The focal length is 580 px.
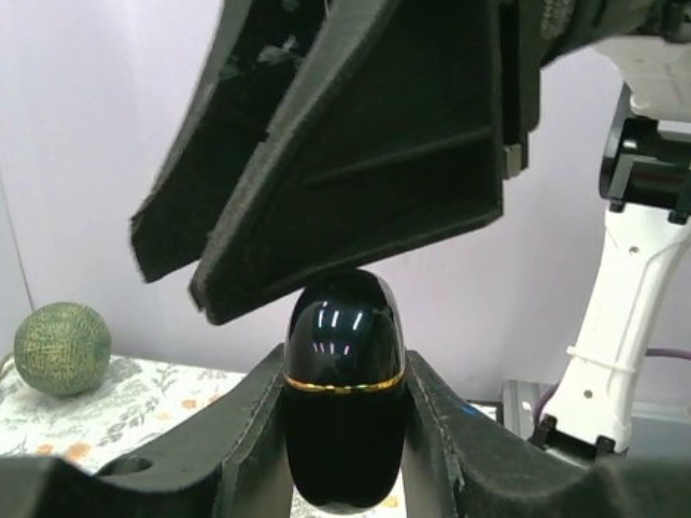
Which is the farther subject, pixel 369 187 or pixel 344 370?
pixel 369 187

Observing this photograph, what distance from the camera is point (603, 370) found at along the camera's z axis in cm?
45.0

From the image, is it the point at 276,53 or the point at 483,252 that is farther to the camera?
the point at 483,252

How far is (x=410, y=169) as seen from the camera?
14.4cm

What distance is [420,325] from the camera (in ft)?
2.585

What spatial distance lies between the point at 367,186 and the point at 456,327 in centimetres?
66.4

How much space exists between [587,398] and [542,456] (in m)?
0.419

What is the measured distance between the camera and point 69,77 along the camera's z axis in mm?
773

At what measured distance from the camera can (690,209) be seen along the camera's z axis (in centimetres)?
42.6

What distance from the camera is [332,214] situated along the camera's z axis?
0.445 feet

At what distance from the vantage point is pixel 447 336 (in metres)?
0.785

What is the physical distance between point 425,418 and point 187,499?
2.20 inches

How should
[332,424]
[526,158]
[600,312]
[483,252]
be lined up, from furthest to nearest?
[483,252] → [600,312] → [526,158] → [332,424]

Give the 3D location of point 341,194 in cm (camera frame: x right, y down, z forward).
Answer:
(-0.1, -1.5, 13.5)

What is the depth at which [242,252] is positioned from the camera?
4.87 inches

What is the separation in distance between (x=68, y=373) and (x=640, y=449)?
2.316ft

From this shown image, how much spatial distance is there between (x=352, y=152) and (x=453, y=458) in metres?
0.077

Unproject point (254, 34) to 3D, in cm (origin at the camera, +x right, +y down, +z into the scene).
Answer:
(-2.4, -6.0, 15.7)

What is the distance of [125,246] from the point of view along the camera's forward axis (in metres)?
0.848

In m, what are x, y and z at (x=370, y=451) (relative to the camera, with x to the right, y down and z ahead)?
(0.005, 0.037, 0.111)

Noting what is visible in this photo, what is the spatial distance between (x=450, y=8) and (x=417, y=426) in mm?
93

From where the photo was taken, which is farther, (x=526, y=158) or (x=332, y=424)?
(x=526, y=158)

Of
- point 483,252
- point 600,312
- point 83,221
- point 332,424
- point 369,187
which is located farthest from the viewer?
point 83,221
